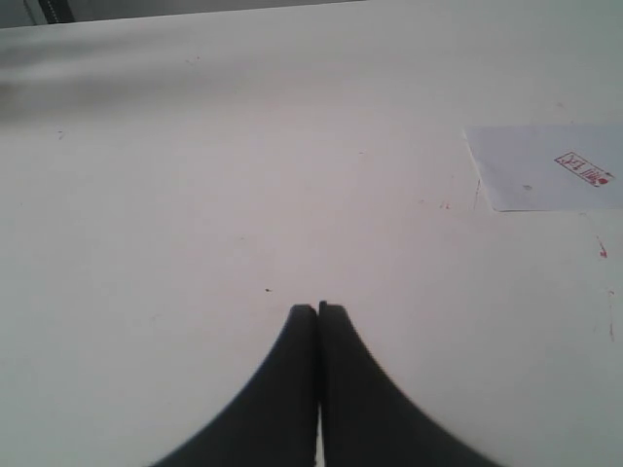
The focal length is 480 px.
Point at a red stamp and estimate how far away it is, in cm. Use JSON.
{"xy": [574, 162], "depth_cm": 41.7}
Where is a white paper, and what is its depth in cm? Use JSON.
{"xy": [539, 167], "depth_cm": 41.5}
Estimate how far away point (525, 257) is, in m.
0.335
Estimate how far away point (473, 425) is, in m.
0.245
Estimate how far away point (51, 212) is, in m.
0.403
